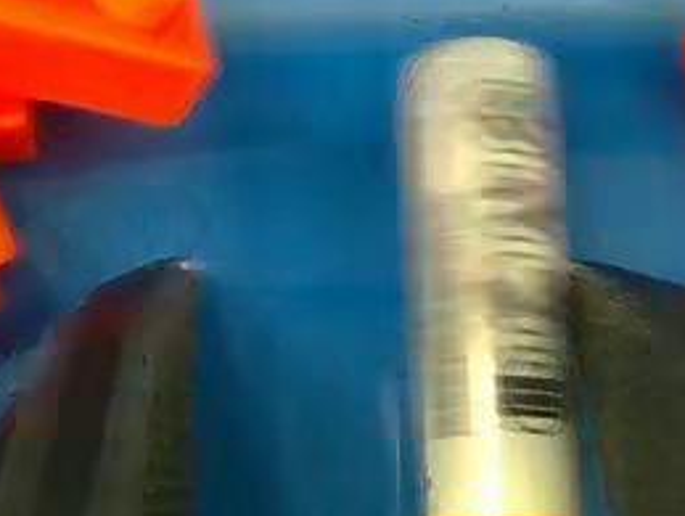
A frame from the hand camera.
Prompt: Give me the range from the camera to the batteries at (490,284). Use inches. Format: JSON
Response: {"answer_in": 4.0}

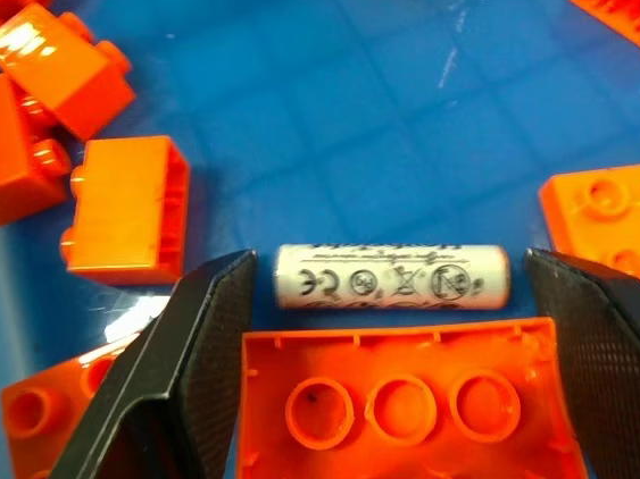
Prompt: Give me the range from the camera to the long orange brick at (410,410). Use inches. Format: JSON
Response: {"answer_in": 3.4}

